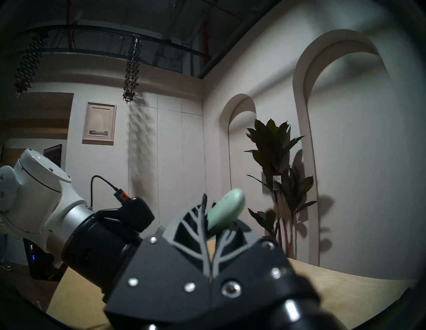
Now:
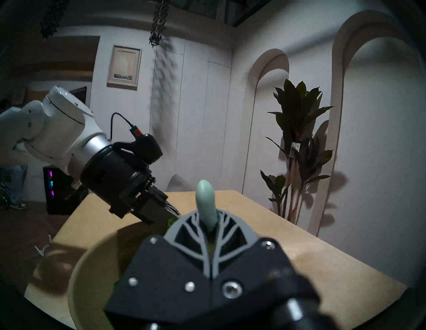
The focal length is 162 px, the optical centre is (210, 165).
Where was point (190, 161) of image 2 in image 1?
[174, 211]
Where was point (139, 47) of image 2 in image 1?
[113, 103]
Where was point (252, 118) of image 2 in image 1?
[230, 159]
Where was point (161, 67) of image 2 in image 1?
[137, 121]
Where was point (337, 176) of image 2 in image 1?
[323, 200]
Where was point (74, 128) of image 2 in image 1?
[51, 198]
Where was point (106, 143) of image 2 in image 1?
[87, 213]
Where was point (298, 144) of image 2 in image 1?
[279, 177]
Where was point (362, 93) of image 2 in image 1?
[327, 117]
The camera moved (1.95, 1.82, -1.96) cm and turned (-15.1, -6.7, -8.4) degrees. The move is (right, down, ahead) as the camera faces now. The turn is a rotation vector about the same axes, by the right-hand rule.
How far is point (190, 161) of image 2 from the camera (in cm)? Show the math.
In image 1: (174, 211)
Lens distortion: small
Corrected for the turn = (174, 211) rotated by (15.1, 6.7, 8.4) degrees = (191, 163)
Shift in y = 163 - 161 = 2 px, too small to triangulate
Depth by eye ≈ 250.4 cm
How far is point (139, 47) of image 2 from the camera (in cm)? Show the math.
In image 1: (113, 103)
Lens distortion: too large to triangulate
Depth by eye ≈ 196.9 cm
